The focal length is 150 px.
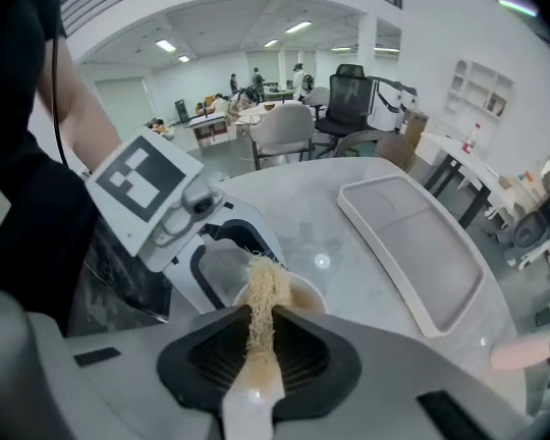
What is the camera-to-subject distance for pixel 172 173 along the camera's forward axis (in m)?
0.106

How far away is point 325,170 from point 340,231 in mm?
208

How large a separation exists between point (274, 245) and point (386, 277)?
193mm

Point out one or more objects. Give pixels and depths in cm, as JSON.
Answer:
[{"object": "scrubber", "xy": [263, 297], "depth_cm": 10.0}]

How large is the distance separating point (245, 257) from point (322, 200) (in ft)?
0.661

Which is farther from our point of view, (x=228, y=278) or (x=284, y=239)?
(x=284, y=239)

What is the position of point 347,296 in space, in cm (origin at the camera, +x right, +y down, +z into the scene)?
(10.6, 10.9, 19.7)

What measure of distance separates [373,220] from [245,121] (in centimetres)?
165.6

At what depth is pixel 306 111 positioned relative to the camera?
89.0 cm

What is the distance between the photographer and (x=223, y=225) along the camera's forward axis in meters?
0.152

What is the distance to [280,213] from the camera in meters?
0.311

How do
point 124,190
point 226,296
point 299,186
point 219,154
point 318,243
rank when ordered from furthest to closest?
point 219,154 > point 299,186 > point 318,243 > point 226,296 > point 124,190

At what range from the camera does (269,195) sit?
1.148 feet

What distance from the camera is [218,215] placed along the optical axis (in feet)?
0.501

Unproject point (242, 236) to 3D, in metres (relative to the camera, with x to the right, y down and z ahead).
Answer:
(-0.038, 0.020, 0.180)

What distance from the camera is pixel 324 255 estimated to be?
244 mm

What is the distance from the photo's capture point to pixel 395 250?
0.230m

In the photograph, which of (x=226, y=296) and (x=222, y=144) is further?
(x=222, y=144)
